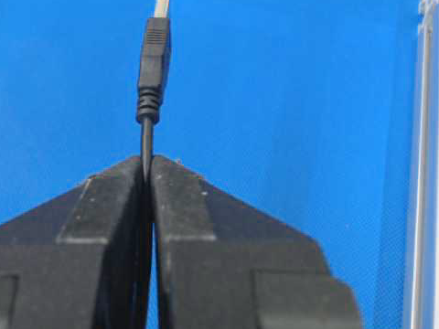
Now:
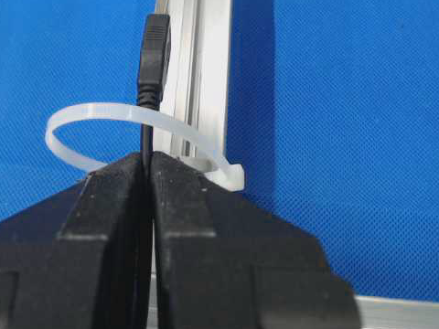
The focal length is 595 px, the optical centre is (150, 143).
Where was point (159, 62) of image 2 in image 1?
moved
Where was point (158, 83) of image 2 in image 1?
moved
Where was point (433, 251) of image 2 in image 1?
out of view
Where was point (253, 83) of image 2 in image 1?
out of view
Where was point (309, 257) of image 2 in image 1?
on the gripper
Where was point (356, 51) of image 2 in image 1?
out of view
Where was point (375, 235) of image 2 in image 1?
out of view
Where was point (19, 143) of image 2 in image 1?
out of view
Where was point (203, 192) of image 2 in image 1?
on the gripper
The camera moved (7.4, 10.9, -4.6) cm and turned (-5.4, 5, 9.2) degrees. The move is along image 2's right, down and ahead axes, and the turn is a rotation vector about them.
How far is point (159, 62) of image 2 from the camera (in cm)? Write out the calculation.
Match in image 1: it moved, so can't triangulate
Depth by eye ≈ 16.5 cm
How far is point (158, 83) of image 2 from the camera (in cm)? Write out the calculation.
Match in image 1: it moved, so can't triangulate
Depth by eye ≈ 16.3 cm
